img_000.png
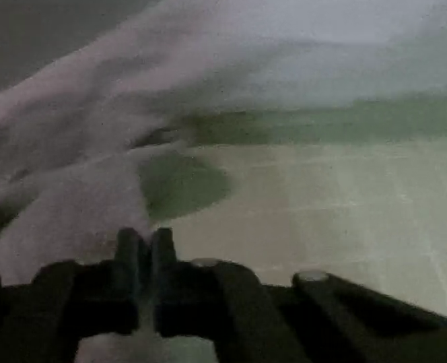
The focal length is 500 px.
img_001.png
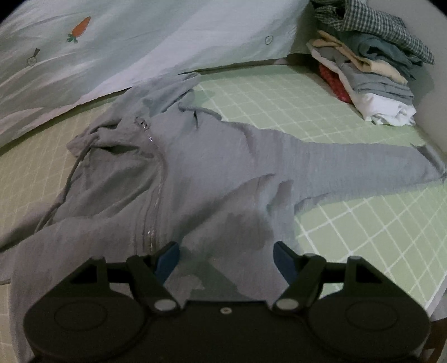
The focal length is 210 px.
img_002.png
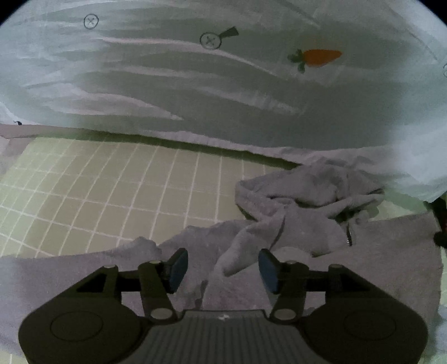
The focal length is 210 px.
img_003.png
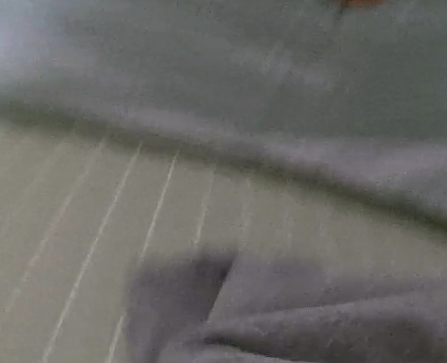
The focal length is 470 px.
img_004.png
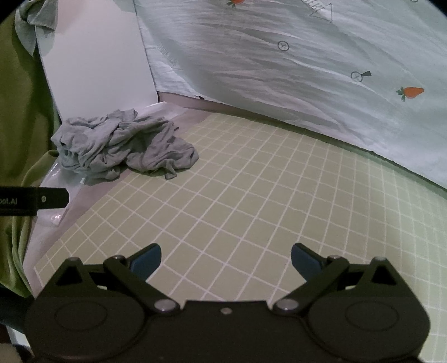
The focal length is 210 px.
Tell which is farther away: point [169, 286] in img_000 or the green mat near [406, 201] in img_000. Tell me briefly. Looks like the green mat near [406, 201] in img_000.
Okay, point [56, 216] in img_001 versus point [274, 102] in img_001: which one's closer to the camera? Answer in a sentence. Point [56, 216] in img_001 is closest.
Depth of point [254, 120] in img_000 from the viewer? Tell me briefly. Somewhere near 39.5 cm.
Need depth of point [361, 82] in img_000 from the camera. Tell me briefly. Close to 33.9 cm.
